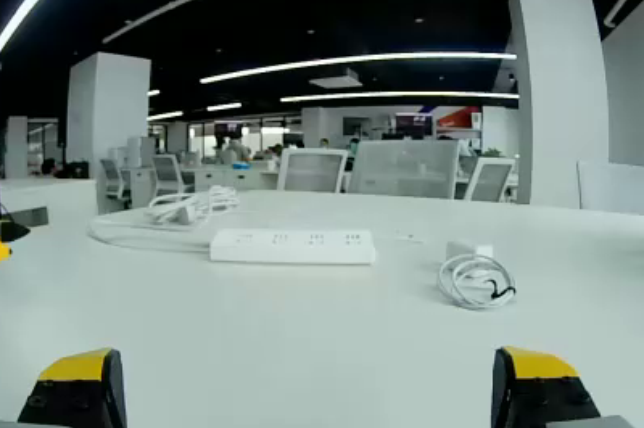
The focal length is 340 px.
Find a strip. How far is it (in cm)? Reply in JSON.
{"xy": [292, 246], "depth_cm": 40.5}
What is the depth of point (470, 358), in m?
0.200
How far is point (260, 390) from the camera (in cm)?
17.6
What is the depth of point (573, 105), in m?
1.896
